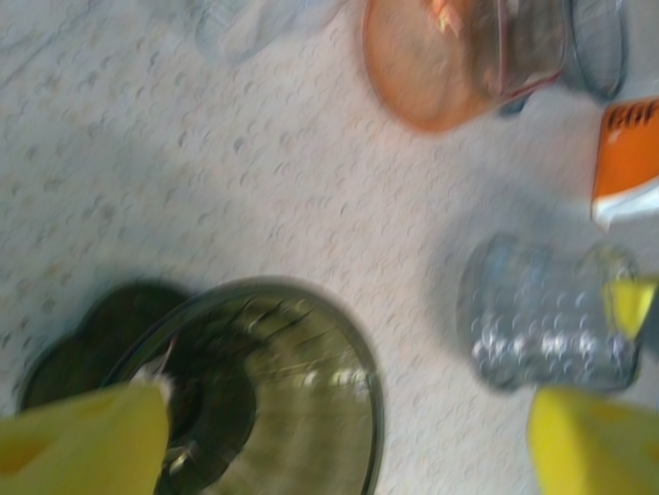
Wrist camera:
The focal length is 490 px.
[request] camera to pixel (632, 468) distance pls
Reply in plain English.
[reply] The camera is 2.4 inches from pixel (632, 468).
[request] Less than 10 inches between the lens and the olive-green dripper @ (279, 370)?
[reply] yep
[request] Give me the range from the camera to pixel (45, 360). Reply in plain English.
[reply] Roughly 6.7 inches from the viewpoint.
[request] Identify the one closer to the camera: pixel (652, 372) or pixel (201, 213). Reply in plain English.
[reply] I'd say pixel (201, 213).
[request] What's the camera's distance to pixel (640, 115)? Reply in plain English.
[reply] The depth is 19.7 inches.
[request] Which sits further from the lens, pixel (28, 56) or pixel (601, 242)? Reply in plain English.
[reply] Farther: pixel (601, 242)
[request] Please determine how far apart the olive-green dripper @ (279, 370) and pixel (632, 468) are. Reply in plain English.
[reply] About 5.4 inches.
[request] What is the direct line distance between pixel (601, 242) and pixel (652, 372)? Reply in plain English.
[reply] Looks like 10.3 inches.
